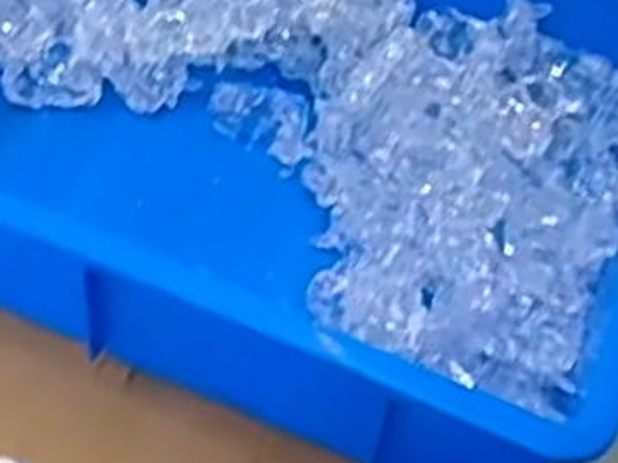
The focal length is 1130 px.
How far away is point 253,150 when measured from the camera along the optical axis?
1.914 ft

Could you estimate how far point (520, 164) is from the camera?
52.8 centimetres

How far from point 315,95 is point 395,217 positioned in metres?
0.095

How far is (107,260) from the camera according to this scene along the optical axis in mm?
429

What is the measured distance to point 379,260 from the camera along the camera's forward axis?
1.659 ft

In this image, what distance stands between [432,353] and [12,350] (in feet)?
0.603

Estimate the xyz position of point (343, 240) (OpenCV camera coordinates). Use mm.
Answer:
(16, 4, 536)

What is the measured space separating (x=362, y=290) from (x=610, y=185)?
13.4 centimetres

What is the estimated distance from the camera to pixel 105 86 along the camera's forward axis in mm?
590

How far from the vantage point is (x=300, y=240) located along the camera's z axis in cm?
55.2

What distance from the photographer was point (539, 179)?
1.719 ft

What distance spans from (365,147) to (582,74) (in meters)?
0.114

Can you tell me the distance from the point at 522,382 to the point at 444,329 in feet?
0.132

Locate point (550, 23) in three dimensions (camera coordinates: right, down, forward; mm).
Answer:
(121, -105, 571)

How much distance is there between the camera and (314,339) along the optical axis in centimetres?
41.5

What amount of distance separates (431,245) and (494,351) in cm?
6.4

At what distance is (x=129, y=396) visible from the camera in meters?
0.493

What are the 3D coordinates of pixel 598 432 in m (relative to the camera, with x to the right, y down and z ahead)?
(0.101, 0.070, 0.401)
